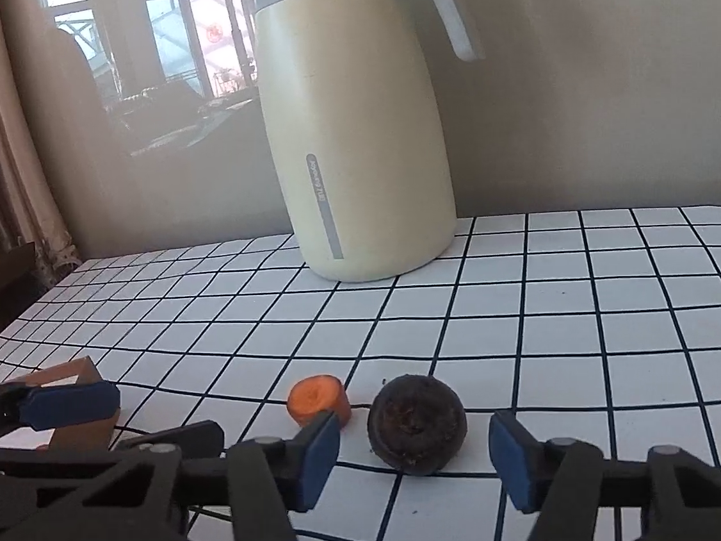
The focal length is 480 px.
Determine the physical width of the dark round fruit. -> 4.2 centimetres
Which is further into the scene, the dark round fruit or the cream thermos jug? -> the cream thermos jug
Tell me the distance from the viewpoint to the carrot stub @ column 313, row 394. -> 22.4 centimetres
